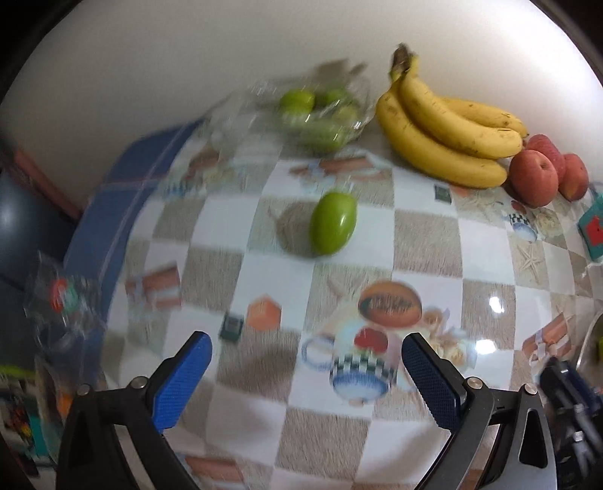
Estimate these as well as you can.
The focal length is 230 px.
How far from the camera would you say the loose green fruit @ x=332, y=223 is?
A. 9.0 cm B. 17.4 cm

B

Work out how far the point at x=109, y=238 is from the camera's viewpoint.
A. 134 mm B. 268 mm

B

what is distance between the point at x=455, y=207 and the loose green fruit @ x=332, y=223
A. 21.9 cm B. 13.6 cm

B

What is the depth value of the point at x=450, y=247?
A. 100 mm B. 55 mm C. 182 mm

C

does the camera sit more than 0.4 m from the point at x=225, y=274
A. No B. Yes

A

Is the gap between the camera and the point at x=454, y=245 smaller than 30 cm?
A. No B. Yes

B

